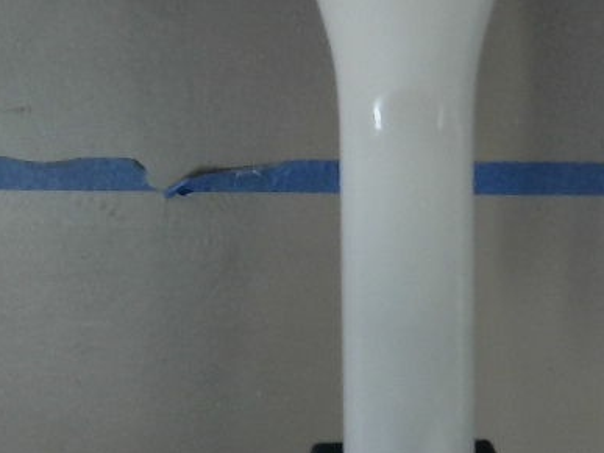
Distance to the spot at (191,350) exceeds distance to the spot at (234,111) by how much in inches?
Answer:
about 1.4in
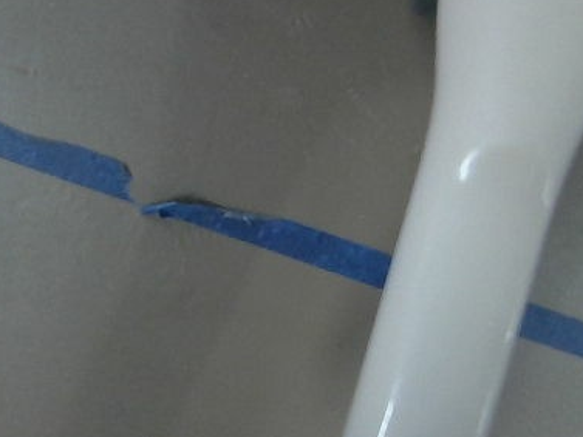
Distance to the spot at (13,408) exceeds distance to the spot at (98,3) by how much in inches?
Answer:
about 1.5in
